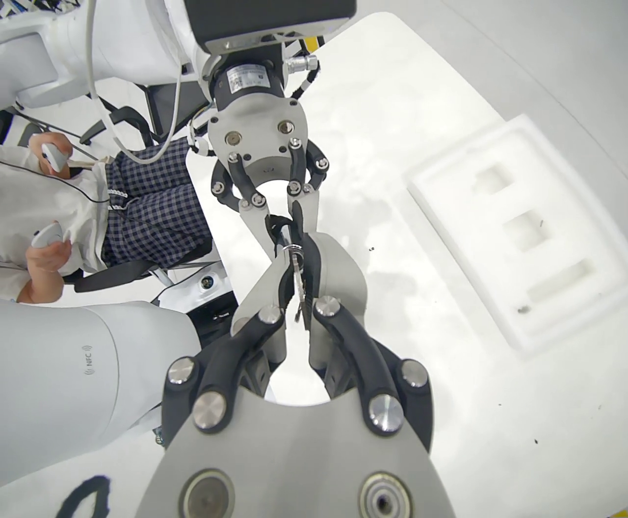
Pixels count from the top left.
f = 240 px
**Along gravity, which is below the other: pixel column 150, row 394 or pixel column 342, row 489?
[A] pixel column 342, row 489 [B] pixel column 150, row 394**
[B]

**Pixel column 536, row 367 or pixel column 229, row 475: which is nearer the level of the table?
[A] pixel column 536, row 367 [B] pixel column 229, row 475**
[A]

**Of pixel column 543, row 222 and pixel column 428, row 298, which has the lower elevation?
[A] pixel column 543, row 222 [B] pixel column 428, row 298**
[B]

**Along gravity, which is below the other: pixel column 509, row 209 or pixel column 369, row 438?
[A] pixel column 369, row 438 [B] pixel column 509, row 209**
[B]

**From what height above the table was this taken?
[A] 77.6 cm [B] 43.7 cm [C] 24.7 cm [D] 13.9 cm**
[B]

